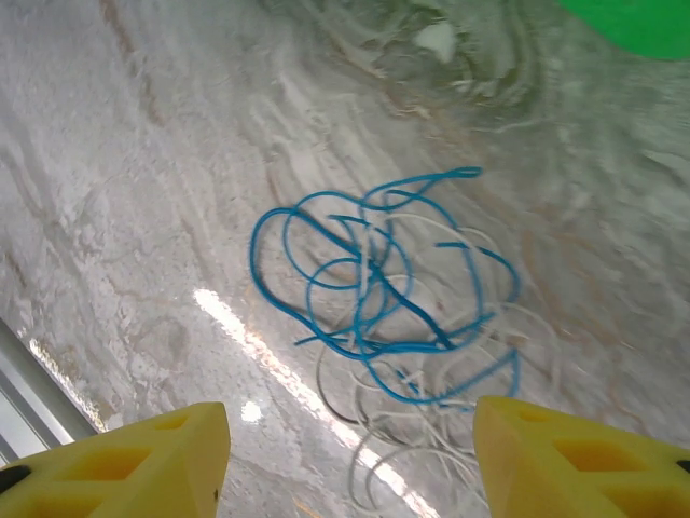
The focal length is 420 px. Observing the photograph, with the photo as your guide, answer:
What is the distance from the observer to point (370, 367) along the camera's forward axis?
20.8 cm

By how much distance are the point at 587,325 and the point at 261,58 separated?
21.4 centimetres

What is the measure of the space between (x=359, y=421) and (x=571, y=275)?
0.399 ft

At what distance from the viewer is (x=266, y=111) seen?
0.231m

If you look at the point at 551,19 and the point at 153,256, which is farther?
the point at 153,256

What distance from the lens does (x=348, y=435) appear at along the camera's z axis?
8.27 inches

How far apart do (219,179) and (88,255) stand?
98mm

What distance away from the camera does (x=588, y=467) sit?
0.237 ft

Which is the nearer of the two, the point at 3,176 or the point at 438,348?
the point at 438,348

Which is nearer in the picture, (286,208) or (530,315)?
(530,315)

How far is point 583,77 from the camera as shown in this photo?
0.191m

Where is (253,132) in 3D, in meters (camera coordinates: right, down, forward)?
(-0.051, -0.070, 0.232)

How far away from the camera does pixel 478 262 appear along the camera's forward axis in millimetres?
199

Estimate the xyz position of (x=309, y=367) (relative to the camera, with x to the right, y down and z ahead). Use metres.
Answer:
(-0.019, 0.056, 0.217)

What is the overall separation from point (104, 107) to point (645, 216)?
301mm

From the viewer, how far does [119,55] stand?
258mm

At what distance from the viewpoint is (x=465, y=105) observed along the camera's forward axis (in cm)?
20.4

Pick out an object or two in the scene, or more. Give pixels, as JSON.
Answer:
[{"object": "blue cable", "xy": [254, 259]}]
